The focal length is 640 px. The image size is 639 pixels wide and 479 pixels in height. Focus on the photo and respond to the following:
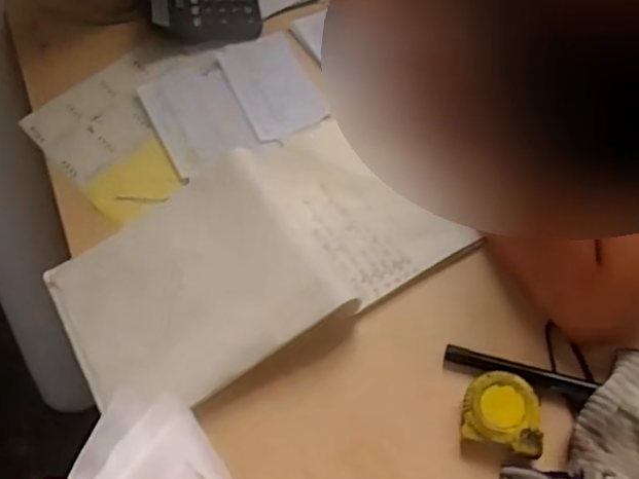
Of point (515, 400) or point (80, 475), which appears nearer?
point (80, 475)

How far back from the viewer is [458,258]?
644 millimetres

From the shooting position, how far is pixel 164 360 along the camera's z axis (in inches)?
23.19

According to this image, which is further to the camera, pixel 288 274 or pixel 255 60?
pixel 255 60

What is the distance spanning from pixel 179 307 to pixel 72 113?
311 millimetres

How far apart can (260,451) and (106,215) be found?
304mm

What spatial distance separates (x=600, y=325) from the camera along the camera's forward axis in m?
0.57

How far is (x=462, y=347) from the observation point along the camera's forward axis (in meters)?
0.59

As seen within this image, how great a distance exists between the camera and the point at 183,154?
0.72 m

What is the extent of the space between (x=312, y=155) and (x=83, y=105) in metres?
0.29

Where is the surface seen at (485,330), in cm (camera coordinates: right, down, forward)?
(15.6, 8.6, 60.2)

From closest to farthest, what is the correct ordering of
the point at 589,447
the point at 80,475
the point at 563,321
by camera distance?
the point at 80,475
the point at 589,447
the point at 563,321

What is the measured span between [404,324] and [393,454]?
4.72 inches

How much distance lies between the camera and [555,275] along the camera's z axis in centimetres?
58.2

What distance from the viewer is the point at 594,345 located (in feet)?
1.95

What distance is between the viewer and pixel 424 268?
2.099 ft

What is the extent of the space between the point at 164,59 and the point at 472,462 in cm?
58.7

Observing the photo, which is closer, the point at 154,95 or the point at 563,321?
the point at 563,321

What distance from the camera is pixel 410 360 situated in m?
0.59

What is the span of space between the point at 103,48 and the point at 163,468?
0.68 metres

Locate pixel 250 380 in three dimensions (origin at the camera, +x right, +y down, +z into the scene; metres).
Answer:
(-0.064, 0.132, 0.596)

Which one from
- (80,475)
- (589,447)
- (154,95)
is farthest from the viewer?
(154,95)

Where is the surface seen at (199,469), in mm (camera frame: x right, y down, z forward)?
(-53, 101, 281)
